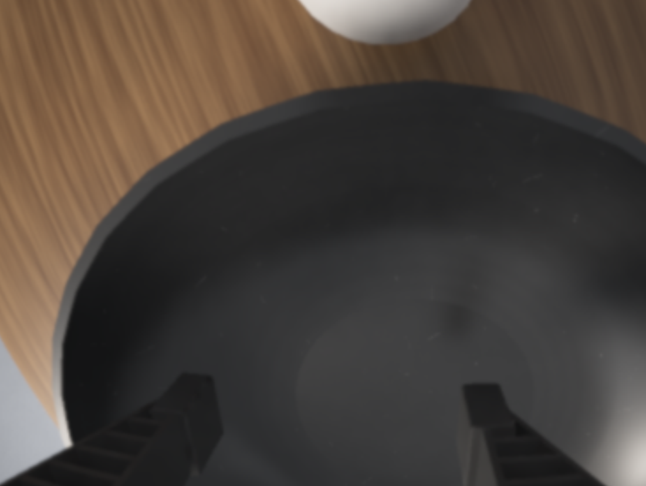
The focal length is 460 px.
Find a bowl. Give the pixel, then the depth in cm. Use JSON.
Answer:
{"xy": [400, 305], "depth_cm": 12.8}

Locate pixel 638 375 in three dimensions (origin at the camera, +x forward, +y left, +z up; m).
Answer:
(0.107, -0.091, -0.039)

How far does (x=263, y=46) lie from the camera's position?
11.8 centimetres

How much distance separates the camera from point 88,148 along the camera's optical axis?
5.36 inches

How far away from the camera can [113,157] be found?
135 millimetres

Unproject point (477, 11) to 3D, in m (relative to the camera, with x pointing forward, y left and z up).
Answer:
(0.104, -0.038, 0.061)

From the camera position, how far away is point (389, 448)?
0.471 ft

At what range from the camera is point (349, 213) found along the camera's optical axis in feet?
0.36

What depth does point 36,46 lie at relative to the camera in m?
0.13

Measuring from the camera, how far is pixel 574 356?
0.395 ft

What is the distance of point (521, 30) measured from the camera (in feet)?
0.34
